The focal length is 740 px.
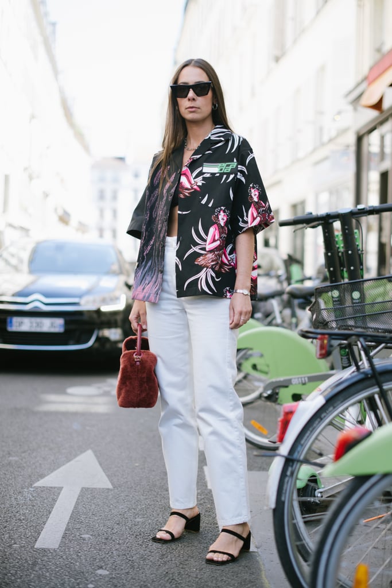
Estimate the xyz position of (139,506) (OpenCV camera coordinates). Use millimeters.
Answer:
(-265, 990, 3449)

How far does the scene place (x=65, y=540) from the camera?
2.96 m

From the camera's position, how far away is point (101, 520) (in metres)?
3.23

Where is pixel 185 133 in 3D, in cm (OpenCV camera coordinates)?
(-5, -67, 309)

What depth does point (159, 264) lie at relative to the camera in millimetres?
2943

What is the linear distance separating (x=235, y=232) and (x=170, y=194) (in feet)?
1.00

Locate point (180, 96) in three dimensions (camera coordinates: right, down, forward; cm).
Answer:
(-6, -80, 300)

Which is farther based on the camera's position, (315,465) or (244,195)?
(244,195)

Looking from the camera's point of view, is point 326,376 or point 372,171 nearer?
point 326,376

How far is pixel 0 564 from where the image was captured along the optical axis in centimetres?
267

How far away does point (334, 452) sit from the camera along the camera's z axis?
1947 millimetres

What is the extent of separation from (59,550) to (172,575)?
486mm

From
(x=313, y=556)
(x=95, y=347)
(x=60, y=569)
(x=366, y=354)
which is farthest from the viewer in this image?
(x=95, y=347)

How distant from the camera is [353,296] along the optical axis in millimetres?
2445

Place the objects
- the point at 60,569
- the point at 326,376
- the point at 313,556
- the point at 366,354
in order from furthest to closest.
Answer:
the point at 326,376, the point at 60,569, the point at 366,354, the point at 313,556

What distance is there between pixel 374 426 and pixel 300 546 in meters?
0.44

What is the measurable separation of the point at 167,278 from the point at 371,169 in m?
11.1

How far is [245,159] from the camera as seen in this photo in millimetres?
2891

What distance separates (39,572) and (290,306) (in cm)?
483

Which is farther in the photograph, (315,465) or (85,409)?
(85,409)

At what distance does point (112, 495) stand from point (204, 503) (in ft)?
1.50

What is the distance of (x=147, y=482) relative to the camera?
3.85m

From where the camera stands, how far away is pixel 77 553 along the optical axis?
282 centimetres
